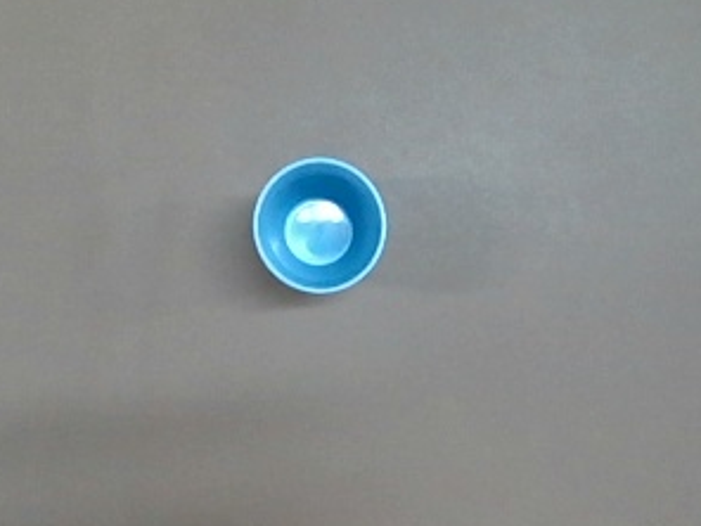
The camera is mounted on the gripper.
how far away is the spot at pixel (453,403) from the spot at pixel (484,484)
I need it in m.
0.064
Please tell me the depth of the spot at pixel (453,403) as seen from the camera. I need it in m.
0.656
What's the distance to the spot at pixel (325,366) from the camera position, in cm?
65.4
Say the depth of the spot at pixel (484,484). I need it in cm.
65.7
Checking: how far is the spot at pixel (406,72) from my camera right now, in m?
0.653
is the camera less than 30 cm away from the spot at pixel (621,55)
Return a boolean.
false
